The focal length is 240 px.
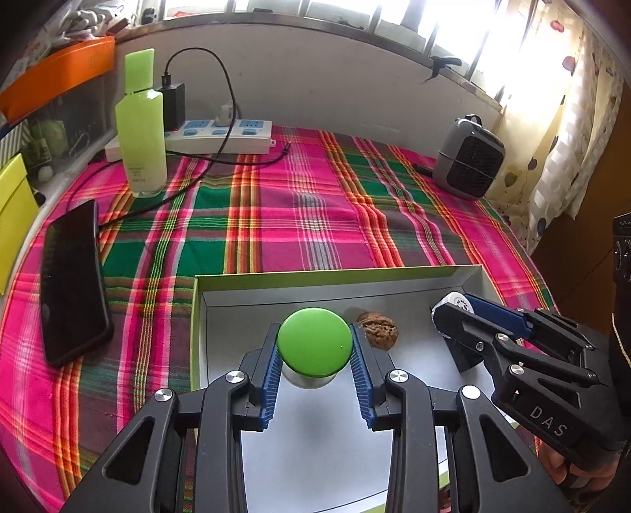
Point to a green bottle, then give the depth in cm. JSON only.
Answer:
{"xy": [141, 130], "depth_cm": 15.0}

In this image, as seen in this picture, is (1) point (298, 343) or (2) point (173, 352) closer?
(1) point (298, 343)

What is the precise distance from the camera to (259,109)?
1.306 feet

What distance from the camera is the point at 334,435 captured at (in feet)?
0.390

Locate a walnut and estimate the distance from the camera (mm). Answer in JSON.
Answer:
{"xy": [378, 330], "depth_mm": 143}

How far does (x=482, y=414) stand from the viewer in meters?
0.052

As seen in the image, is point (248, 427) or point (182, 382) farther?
point (182, 382)

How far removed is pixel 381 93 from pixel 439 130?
0.612 ft

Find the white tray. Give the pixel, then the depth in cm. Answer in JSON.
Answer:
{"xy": [316, 292], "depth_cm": 16.2}

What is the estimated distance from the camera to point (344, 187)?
27.8 cm

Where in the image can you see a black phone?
[73, 282]

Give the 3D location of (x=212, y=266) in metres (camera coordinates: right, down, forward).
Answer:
(-0.078, -0.001, 0.171)

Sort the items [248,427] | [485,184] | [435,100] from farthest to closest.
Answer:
1. [435,100]
2. [485,184]
3. [248,427]

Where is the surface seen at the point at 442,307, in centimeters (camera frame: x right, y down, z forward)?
(7.6, 2.3, 13.0)

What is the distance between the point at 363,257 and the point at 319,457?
162 mm

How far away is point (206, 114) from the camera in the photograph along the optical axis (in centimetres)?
37.5

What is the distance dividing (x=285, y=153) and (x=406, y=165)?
0.219m

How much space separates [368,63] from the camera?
0.348 meters

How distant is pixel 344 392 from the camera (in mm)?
136

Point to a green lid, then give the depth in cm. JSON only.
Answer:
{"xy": [314, 341], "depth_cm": 10.0}

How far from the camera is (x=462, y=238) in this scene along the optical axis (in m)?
0.271

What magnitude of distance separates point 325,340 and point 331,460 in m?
0.081

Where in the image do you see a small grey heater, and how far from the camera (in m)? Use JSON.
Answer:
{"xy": [469, 158], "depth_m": 0.296}
